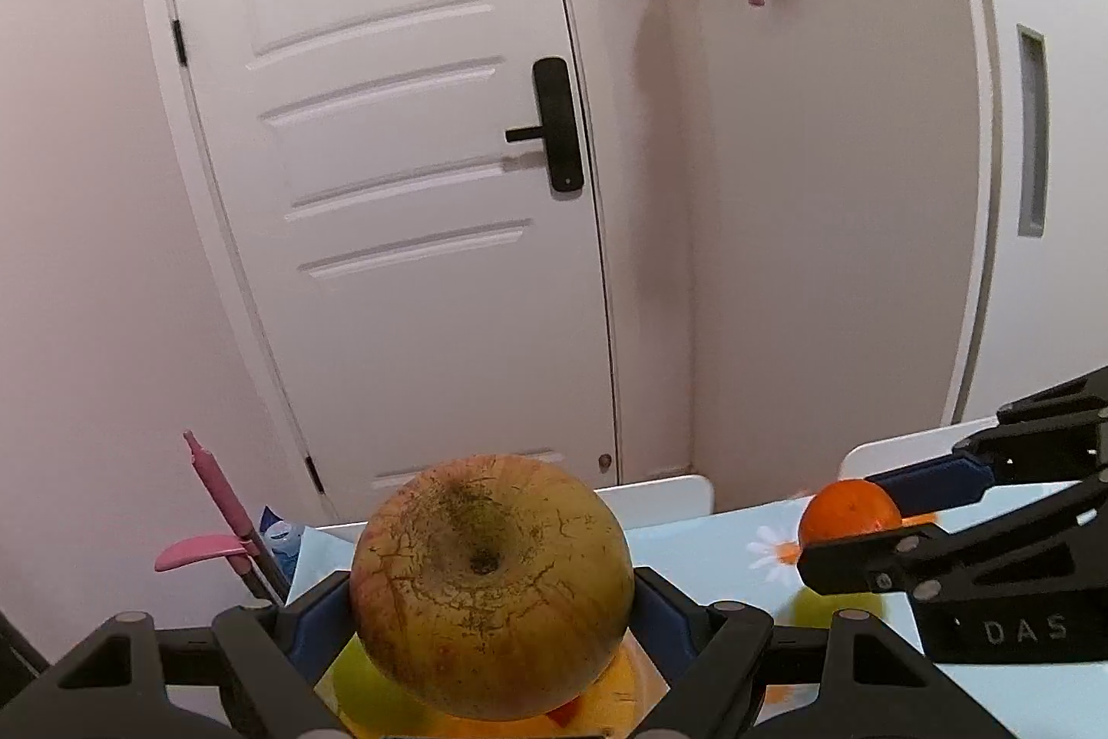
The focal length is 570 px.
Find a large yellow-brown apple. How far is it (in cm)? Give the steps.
Location: (494, 574)
Edges: (356, 615), (630, 561)
Size in the image = √((630 − 356)² + (615 − 561)²) = 279 px
True size ≈ 6.4 cm
Distance from the camera = focal length × true size / size in the image = 570 × 6.4 / 279 = 13.1 cm
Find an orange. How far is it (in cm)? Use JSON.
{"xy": [848, 508], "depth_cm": 16.1}
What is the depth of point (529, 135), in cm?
96.1
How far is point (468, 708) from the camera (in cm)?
11.9
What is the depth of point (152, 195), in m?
0.869
